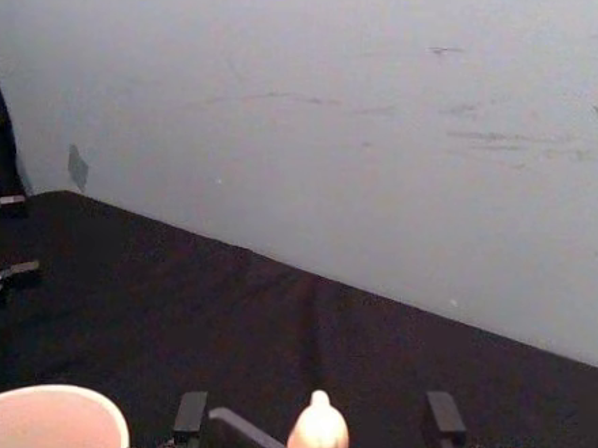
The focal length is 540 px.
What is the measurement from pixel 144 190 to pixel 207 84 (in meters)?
0.223

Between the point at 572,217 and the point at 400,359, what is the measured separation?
160 millimetres

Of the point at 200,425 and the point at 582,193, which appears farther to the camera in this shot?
the point at 582,193

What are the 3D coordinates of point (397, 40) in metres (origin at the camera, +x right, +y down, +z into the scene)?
(0.074, -0.138, 0.405)

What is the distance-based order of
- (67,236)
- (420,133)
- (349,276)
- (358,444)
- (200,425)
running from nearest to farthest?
(200,425) < (358,444) < (420,133) < (349,276) < (67,236)

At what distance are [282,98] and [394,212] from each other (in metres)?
0.150

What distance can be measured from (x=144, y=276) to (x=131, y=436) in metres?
0.238

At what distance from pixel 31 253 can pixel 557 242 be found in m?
0.591

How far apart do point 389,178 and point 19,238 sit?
20.70 inches

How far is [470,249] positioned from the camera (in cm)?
43.1

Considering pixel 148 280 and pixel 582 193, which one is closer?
pixel 582 193

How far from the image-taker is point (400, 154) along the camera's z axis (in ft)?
1.446

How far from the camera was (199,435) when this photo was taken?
0.141 meters

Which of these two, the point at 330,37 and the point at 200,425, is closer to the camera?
the point at 200,425

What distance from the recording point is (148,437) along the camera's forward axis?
1.179ft

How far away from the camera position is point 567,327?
1.314 ft

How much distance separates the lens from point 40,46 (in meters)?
0.765

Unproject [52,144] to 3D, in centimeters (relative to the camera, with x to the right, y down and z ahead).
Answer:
(-39.7, -12.8, 85.8)

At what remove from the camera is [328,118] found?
47.6 centimetres

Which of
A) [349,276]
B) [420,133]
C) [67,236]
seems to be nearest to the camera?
[420,133]

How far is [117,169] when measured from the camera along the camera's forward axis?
2.461ft

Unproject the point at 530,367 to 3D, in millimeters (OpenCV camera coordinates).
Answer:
(169, 105, 387)

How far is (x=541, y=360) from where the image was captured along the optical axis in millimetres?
392
